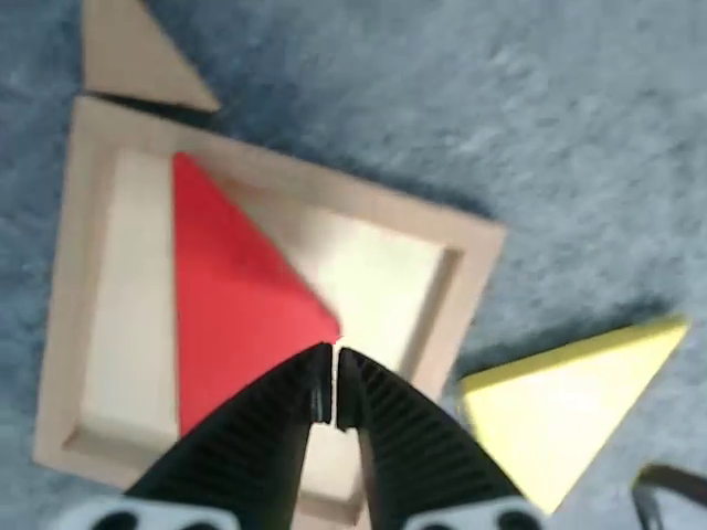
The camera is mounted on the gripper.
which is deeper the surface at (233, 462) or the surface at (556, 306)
the surface at (556, 306)

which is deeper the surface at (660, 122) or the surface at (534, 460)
the surface at (534, 460)

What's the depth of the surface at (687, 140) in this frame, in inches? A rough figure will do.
about 5 inches

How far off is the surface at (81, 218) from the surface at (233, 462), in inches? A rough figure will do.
about 4 inches

